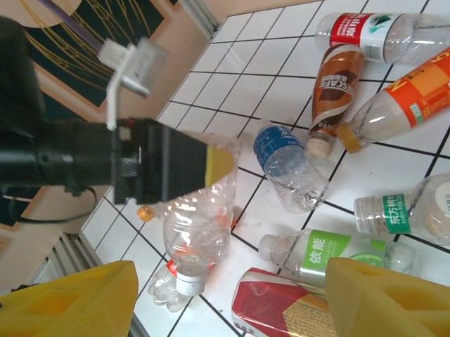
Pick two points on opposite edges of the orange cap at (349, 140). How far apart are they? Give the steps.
True span: about 3.8 cm
Opposite edges: (340, 125), (356, 151)
Apparent span = sqrt((356 - 340)^2 + (151 - 125)^2) = 31 px
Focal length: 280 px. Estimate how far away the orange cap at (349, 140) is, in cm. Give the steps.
Distance from the camera = focal length * true span / apparent span = 280 * 3.8 / 31 = 34.3 cm
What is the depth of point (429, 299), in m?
0.066
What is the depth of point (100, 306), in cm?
6.8
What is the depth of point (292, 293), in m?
0.272
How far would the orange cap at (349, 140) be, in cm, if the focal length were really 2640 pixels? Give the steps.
Distance from the camera = focal length * true span / apparent span = 2640 * 3.8 / 31 = 323.6 cm
